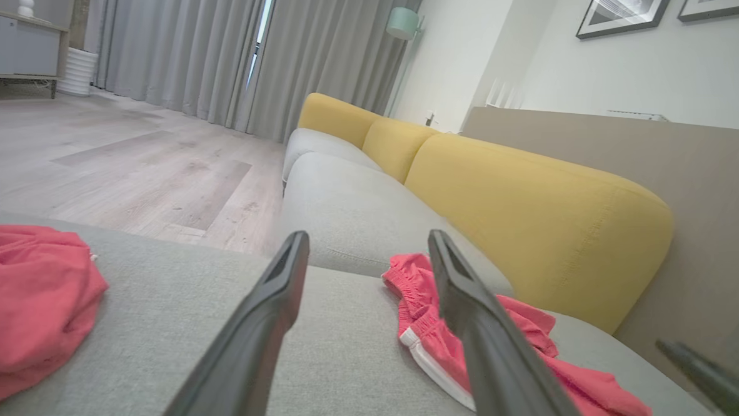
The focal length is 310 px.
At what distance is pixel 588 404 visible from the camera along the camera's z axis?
0.292 metres

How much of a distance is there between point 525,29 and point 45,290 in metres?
2.268

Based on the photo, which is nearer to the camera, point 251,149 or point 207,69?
point 251,149

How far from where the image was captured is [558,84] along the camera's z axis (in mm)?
1641

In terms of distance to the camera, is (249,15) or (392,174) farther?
(249,15)

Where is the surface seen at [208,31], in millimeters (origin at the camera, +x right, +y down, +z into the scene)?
(-1609, -1767, 3026)

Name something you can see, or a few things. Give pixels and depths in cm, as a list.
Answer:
- shorts [428,327]: 29.0 cm

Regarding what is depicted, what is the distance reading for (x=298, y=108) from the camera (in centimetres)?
343.5

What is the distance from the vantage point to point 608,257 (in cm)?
70.7

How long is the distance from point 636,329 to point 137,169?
2.031 meters

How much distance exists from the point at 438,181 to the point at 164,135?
6.509 ft

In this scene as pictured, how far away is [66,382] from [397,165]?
1723 millimetres

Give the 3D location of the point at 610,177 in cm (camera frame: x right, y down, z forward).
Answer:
(60.2, -7.5, 75.4)

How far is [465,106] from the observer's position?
1.930 meters

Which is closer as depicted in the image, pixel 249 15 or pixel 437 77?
pixel 437 77

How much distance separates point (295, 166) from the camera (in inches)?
54.13

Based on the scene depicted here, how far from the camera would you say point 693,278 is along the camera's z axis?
0.714 m

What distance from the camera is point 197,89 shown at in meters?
3.152
